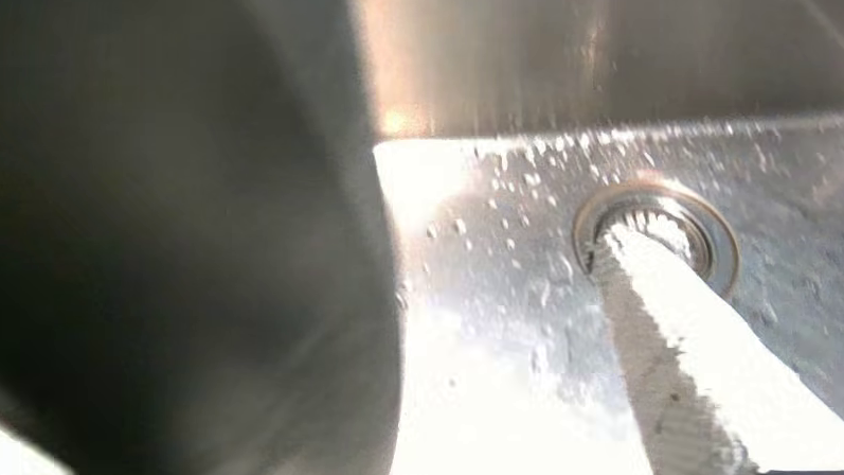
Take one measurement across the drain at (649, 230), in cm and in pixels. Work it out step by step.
Real span ~ 11.7 cm
Endpoints: (575, 218), (737, 246)
Apparent span = sqrt((737 - 575)**2 + (246 - 218)**2) = 164 px
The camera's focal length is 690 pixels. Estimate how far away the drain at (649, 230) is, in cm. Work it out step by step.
Depth = focal length * real span / apparent span = 690 * 11.7 / 164 = 49.2 cm
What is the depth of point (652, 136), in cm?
53.2
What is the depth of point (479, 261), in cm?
49.5
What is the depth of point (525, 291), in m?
0.485
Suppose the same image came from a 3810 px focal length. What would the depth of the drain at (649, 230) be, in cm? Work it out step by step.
Depth = focal length * real span / apparent span = 3810 * 11.7 / 164 = 271.8 cm
